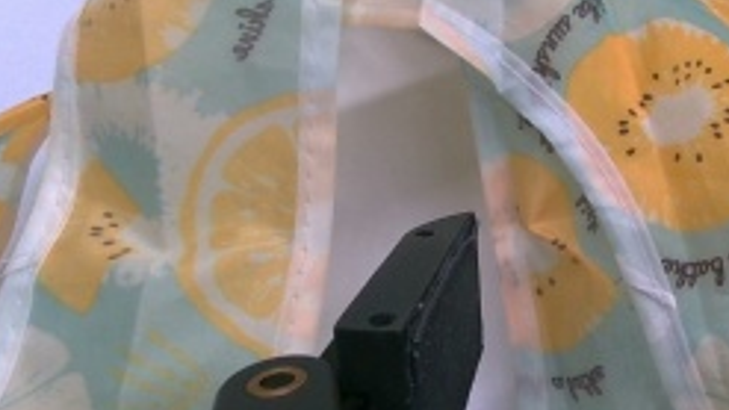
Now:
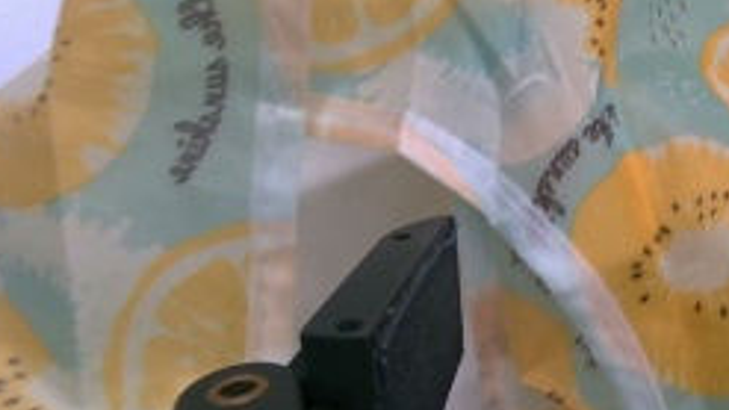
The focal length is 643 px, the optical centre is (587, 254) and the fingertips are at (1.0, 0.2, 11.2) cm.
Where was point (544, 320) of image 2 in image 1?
[547, 174]
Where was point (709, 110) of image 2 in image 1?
[685, 4]
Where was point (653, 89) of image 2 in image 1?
out of view
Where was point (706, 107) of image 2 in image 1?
[682, 1]
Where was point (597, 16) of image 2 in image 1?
out of view
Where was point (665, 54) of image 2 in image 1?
out of view
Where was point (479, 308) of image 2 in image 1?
[493, 180]
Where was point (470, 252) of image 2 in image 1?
[482, 130]
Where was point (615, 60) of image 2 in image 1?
out of view
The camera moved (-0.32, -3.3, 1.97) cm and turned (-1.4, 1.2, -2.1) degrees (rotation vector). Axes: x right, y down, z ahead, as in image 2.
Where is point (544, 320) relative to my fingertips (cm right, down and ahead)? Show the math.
Same point in image 1: (547, 174)
Lens distortion: small
With the camera's turn undone = (547, 174) rotated by (1.4, -1.2, 2.1) degrees = (537, 156)
Disparity in y = 156 − 320 = -164 px
Pixels from centre = 156 − 254 = -98 px
Depth = (focal length × move down − pixels from centre × move ahead) ÷ disparity = (643 × (-3.3) − (-98) × 1.97) ÷ (-164) = (-2121.9 − (-193.06)) ÷ (-164) = -1928.84 ÷ (-164) = 11.8 cm
Right of the camera = (x − centre x) × depth ÷ focal length = (544 − 587) × 11.8 ÷ 643 = -0.8 cm
Down from the camera = (y − centre y) × depth ÷ focal length = (320 − 254) × 11.8 ÷ 643 = 1.2 cm
Offset = (right, down, depth) − fingertips = (-0.8, 1.2, 11.8) − (1.0, 0.2, 11.2) = (-1.8, 1.0, 0.6) cm
Would the fingertips close on that exact spot? maybe
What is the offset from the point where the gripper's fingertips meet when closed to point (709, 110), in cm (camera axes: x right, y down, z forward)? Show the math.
Same point in image 1: (685, 4)
Lens distortion: small
With the camera's turn undone = (685, 4) rotated by (1.4, -1.2, 2.1) degrees = (682, -10)
Disparity in y = -10 − 110 = -120 px
Pixels from centre = -10 − 254 = -264 px
Depth = (focal length × move down − pixels from centre × move ahead) ÷ disparity = (643 × (-3.3) − (-264) × 1.97) ÷ (-120) = (-2121.9 − (-520.08)) ÷ (-120) = -1601.82 ÷ (-120) = 13.3 cm
Right of the camera = (x − centre x) × depth ÷ focal length = (709 − 587) × 13.3 ÷ 643 = 2.5 cm
Down from the camera = (y − centre y) × depth ÷ focal length = (110 − 254) × 13.3 ÷ 643 = -3.0 cm
Offset = (right, down, depth) − fingertips = (2.5, -3.0, 13.3) − (1.0, 0.2, 11.2) = (1.5, -3.2, 2.1) cm
Would the fingertips close on that exact spot? no
